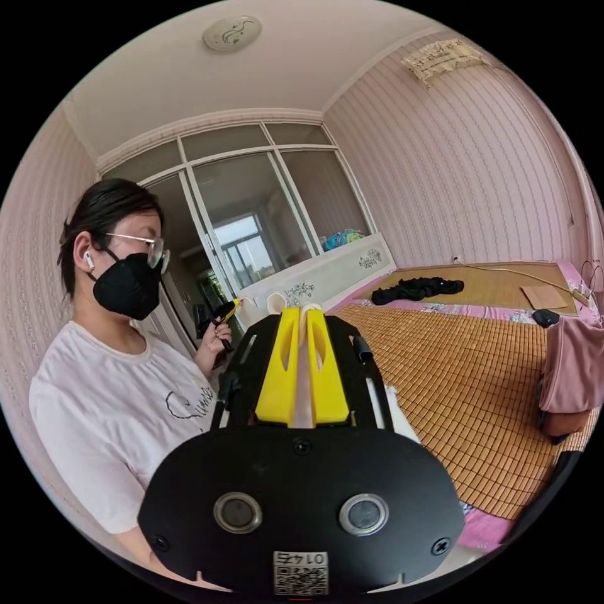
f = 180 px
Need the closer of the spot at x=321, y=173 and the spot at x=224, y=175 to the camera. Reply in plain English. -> Comparing the spot at x=321, y=173 and the spot at x=224, y=175, the smaller distance from the camera belongs to the spot at x=224, y=175.
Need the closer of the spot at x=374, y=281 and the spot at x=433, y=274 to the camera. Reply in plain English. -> Comparing the spot at x=374, y=281 and the spot at x=433, y=274, the smaller distance from the camera belongs to the spot at x=433, y=274.
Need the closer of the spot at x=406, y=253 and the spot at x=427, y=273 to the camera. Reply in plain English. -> Comparing the spot at x=406, y=253 and the spot at x=427, y=273, the smaller distance from the camera belongs to the spot at x=427, y=273.
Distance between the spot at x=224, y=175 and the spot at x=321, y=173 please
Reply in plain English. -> Taking depth into account, the spot at x=224, y=175 and the spot at x=321, y=173 are 1.27 meters apart.
